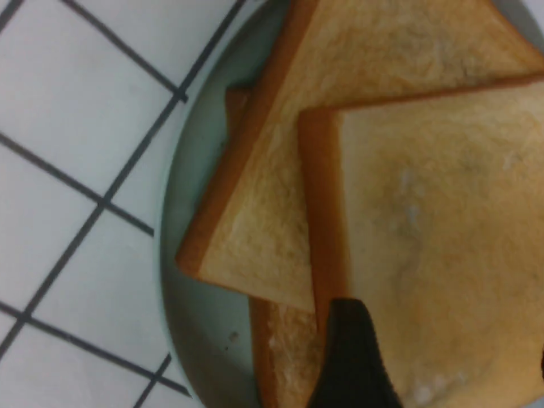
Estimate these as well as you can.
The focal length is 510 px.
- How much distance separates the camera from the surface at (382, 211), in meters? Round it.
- approximately 0.14 m
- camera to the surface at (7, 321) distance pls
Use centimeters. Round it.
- approximately 15 cm
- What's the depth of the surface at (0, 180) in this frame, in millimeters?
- approximately 142 mm
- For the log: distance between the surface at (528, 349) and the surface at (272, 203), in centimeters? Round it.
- approximately 10 cm
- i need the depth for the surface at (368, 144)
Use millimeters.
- approximately 133 mm
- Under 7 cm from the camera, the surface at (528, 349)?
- nope
